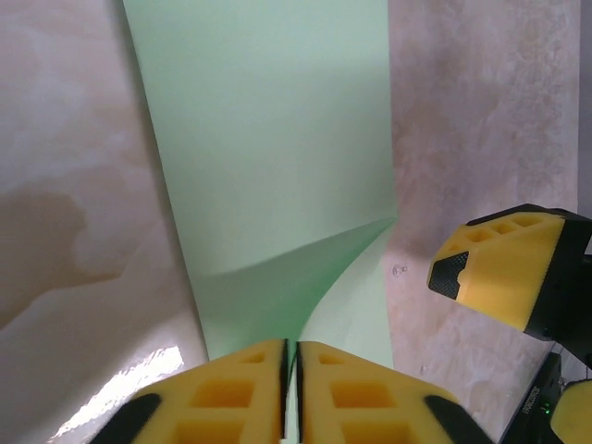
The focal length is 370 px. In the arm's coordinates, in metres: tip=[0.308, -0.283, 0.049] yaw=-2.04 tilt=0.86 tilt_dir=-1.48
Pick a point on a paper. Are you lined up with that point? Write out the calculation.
Paper: at (268, 94)
Going straight down, the gripper lands at: (222, 328)
Error right in the image ≈ 0.018 m
Error up in the image ≈ 0.077 m
Image right, in the arm's axes = (cos(yaw), sin(yaw)) = (cos(-2.04), sin(-2.04)) = (-0.452, -0.892)
Image up, in the arm's axes = (-sin(yaw), cos(yaw)) = (0.892, -0.452)
Move = error right × image right + error up × image up = 0.018 × (-0.452, -0.892) + 0.077 × (0.892, -0.452) = (0.061, -0.051) m
New position = tip + move = (0.308, -0.283) + (0.061, -0.051) = (0.369, -0.334) m
Length of the move = √(0.061² + (-0.051)²) = 0.080 m
Lined up (within 0.02 m)? 0.080 ≥ 0.02, so no
